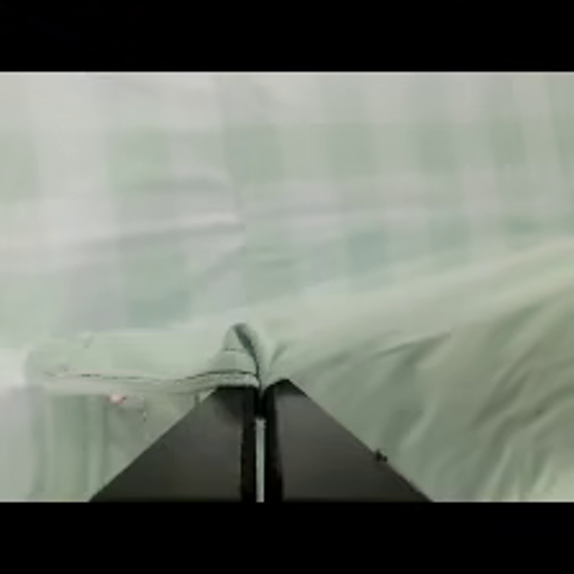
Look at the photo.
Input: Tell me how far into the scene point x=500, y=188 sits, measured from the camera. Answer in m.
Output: About 0.507 m.
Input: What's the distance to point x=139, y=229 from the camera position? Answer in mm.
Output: About 374 mm.
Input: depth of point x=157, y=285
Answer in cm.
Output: About 37.4 cm.
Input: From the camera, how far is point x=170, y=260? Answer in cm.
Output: About 38.0 cm.
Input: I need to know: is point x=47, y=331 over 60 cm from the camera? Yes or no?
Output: No.
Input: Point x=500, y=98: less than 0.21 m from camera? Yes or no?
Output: No.
